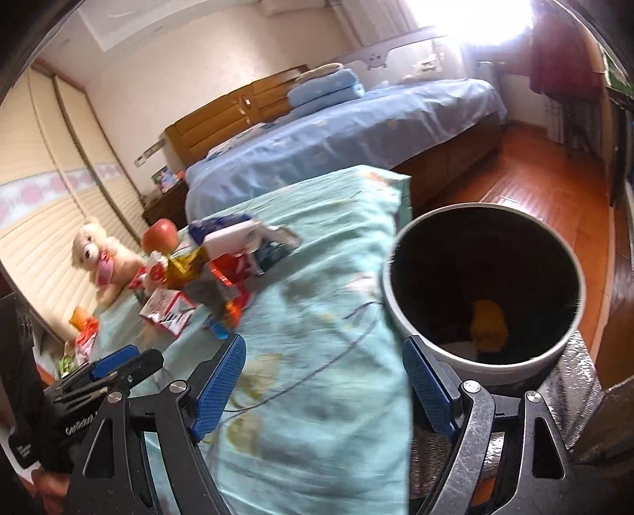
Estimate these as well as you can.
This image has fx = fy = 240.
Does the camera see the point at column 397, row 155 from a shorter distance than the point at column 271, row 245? No
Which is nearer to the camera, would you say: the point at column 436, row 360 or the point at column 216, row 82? point at column 436, row 360
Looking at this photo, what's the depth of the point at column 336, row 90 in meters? 1.384
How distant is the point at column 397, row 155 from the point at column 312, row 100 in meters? 1.150
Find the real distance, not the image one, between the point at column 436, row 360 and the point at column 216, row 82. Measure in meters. 2.969
